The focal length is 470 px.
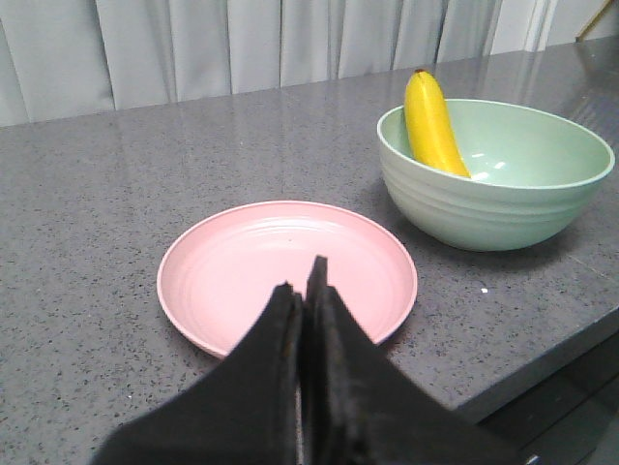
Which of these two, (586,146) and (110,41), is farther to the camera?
(110,41)

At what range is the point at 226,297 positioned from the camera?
36.1 cm

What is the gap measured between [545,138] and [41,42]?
2.044 ft

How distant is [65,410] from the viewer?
282 mm

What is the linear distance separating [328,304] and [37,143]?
24.44 inches

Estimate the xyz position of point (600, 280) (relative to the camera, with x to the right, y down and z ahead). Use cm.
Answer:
(24.1, 5.8, 39.8)

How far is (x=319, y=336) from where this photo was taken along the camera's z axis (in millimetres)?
98

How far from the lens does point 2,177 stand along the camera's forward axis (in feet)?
1.735

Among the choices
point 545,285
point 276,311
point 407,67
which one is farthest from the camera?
point 407,67

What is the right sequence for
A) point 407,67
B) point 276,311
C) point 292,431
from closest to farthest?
1. point 292,431
2. point 276,311
3. point 407,67

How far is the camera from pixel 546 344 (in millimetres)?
335

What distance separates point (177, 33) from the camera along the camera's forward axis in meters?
0.717

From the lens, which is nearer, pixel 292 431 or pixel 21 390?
pixel 292 431

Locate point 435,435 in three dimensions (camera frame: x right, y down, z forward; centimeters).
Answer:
(1.6, 2.8, 6.0)

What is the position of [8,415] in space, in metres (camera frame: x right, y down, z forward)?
(-0.176, 0.119, 0.278)

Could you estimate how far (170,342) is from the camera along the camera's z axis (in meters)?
0.328

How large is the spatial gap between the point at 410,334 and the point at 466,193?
0.111 m

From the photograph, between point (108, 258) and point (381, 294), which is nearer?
point (381, 294)

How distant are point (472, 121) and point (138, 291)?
368mm

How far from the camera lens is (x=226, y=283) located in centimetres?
37.5

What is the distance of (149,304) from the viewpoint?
359 mm

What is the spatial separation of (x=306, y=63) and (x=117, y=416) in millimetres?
707

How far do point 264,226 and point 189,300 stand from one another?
0.111m
